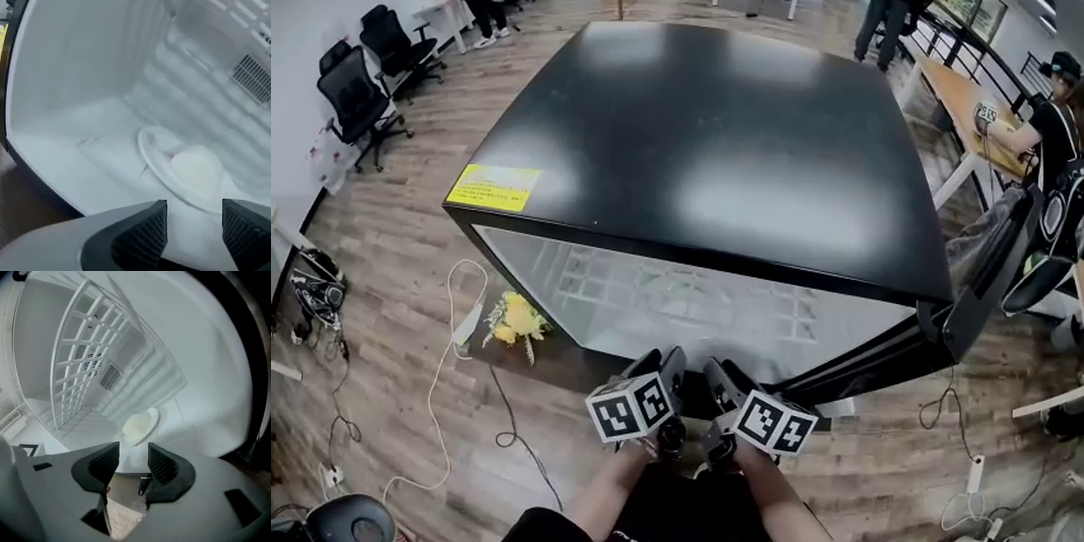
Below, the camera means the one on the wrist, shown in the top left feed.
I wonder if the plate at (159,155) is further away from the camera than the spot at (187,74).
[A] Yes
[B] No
[B] No
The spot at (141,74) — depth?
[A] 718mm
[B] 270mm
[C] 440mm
[B] 270mm
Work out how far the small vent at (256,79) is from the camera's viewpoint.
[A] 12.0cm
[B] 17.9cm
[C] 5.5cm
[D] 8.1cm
[B] 17.9cm
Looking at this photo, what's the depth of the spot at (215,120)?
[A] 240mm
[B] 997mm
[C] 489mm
[A] 240mm
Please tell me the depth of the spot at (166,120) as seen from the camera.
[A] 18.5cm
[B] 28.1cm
[B] 28.1cm
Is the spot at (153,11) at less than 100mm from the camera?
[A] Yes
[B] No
[B] No
